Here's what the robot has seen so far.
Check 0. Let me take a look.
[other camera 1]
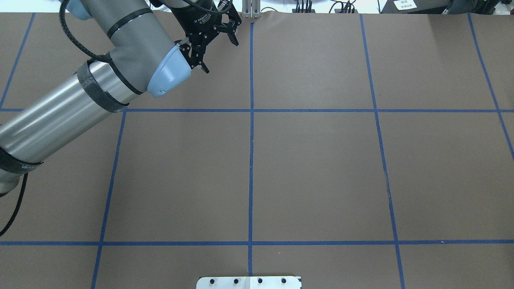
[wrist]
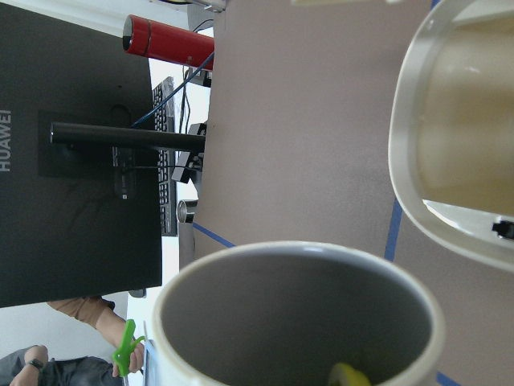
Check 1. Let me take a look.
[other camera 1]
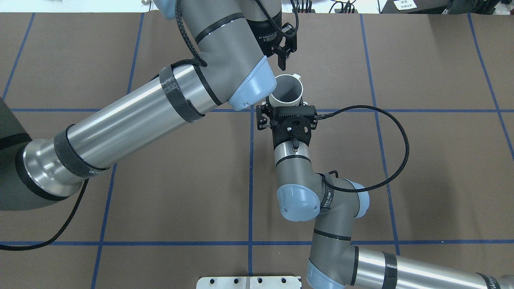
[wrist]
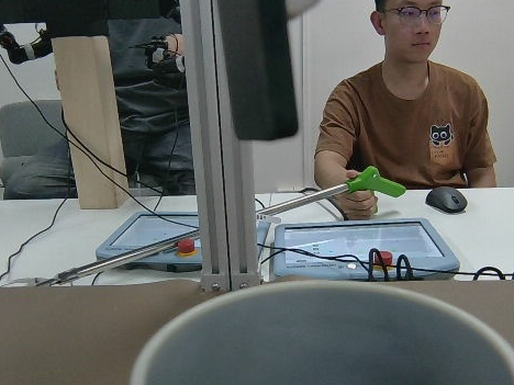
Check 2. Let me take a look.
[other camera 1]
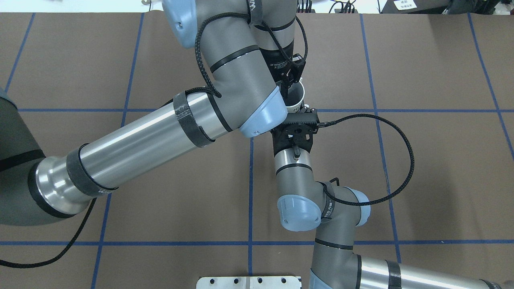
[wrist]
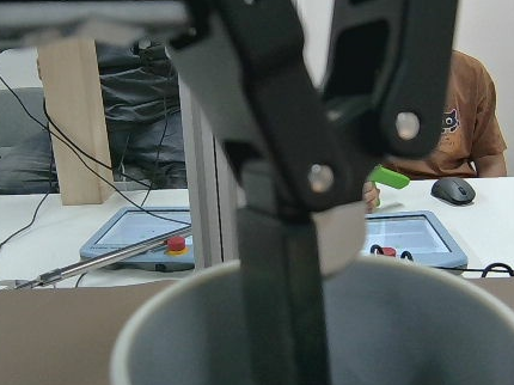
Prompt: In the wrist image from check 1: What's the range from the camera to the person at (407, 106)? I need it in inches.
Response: 56.6

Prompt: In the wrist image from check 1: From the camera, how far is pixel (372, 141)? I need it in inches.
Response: 57.3

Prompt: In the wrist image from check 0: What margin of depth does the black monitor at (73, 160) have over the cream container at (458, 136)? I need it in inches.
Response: 17.9

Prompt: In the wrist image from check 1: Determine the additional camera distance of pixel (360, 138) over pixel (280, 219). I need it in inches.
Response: 15.5

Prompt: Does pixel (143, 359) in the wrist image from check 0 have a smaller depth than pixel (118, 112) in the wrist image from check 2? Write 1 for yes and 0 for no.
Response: 1

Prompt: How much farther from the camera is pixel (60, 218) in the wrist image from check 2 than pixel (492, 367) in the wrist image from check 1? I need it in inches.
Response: 42.4

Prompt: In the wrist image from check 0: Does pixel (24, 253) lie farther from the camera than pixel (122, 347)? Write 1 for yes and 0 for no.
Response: 0

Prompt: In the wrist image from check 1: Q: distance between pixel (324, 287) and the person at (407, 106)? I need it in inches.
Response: 54.5

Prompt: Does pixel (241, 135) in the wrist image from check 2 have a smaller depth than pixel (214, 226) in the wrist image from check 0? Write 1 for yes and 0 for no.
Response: 1

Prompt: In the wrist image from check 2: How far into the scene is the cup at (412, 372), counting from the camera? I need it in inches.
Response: 5.6

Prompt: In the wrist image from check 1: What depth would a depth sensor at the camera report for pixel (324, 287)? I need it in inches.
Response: 5.7

